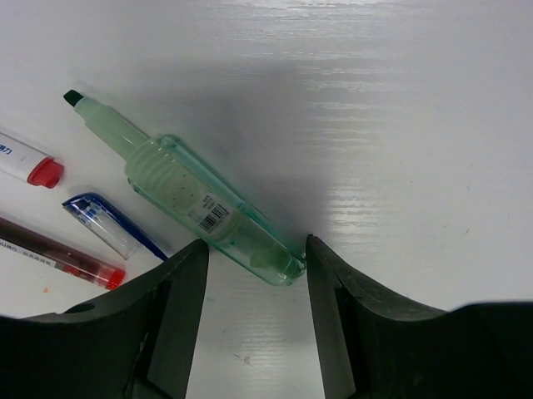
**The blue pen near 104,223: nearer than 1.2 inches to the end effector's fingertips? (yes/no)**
No.

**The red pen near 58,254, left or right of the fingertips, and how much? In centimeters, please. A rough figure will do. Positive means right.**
-9

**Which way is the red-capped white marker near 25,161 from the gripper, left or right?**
left

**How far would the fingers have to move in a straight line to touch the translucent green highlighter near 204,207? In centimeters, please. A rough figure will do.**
3

